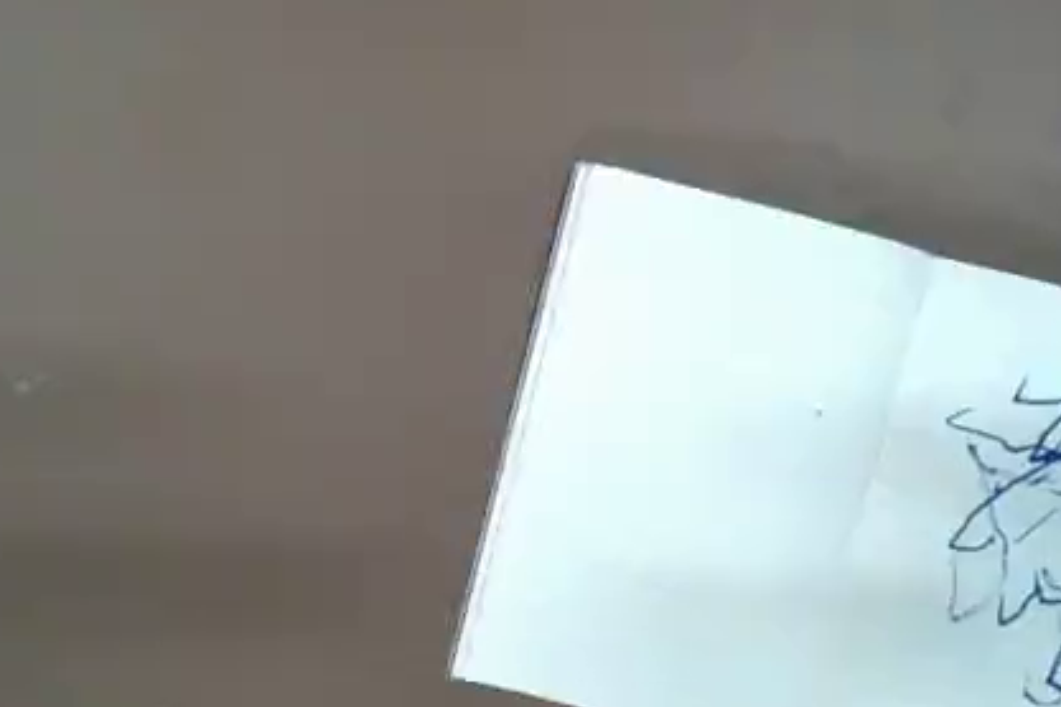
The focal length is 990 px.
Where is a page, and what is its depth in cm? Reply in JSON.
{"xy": [721, 339], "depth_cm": 37.9}
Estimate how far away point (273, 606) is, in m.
0.395
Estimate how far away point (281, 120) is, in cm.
36.8
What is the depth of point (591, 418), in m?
0.384
